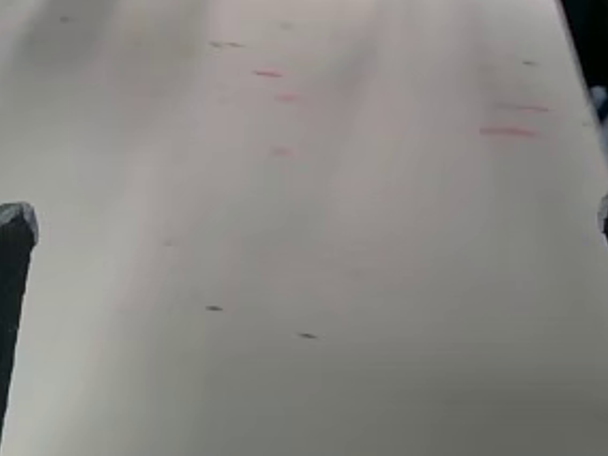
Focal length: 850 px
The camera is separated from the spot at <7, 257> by 9.1 centimeters.
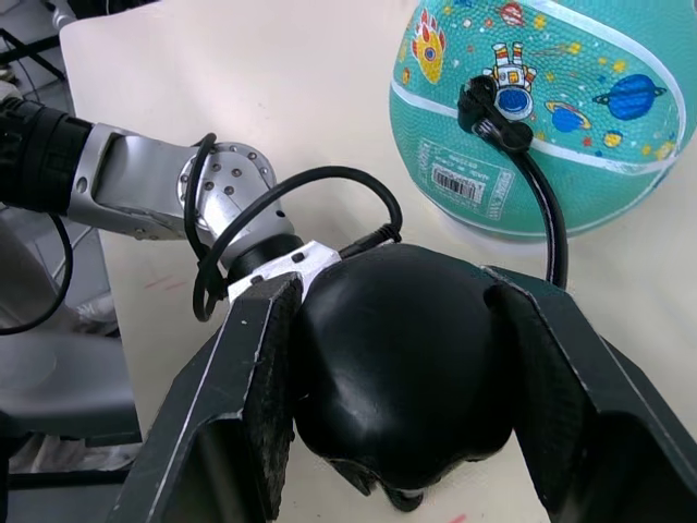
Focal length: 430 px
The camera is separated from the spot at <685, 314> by 26.5 centimeters.
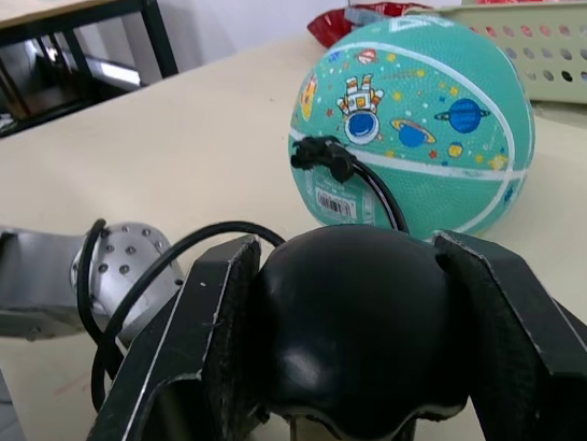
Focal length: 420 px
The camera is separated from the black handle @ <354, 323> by 7.0 centimeters.
